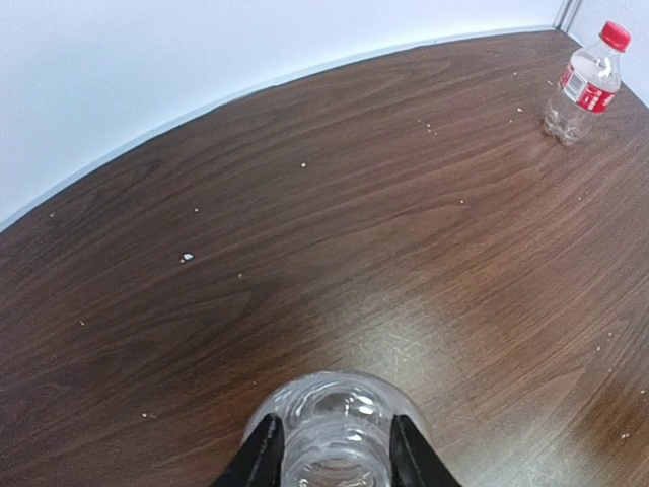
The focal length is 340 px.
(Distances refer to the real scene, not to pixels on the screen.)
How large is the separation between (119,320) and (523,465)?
36.0 centimetres

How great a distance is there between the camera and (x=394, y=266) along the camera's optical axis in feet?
0.906

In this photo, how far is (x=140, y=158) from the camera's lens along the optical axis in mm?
336

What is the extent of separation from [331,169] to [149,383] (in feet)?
0.820

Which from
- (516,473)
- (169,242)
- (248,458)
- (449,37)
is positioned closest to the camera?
(248,458)

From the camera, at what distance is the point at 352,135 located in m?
0.337

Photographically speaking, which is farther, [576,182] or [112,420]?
[576,182]

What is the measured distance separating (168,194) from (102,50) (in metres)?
0.177

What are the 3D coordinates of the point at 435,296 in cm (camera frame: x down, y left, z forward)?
(3.4, -8.2, 26.4)

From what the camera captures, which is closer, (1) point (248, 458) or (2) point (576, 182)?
(1) point (248, 458)

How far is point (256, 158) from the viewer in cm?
32.7

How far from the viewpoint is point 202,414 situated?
228 millimetres

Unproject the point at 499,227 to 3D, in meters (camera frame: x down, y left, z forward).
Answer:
(-0.024, -0.153, 0.289)

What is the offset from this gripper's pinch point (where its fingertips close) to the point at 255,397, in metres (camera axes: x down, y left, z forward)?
(0.054, 0.060, 0.142)

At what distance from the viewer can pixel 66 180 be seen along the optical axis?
1.092 ft

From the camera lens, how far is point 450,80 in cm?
37.9

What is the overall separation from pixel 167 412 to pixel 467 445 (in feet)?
0.763

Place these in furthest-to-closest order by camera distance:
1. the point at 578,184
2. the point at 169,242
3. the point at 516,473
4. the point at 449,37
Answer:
1. the point at 449,37
2. the point at 578,184
3. the point at 169,242
4. the point at 516,473

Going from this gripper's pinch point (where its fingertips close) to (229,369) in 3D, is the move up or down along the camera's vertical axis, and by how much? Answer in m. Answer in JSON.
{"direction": "down", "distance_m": 0.036}

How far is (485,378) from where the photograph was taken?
23.5 cm

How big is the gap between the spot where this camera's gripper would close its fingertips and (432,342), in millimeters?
174

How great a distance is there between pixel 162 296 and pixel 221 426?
0.120 m

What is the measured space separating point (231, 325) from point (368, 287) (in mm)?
113

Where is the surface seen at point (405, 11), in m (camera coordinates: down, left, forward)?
(-0.333, -0.098, 0.382)

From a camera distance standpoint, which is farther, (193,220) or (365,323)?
(193,220)

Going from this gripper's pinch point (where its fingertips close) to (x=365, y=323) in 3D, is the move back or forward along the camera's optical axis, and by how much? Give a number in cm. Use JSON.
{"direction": "forward", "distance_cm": 16.4}

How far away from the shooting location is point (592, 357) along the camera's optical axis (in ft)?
0.769
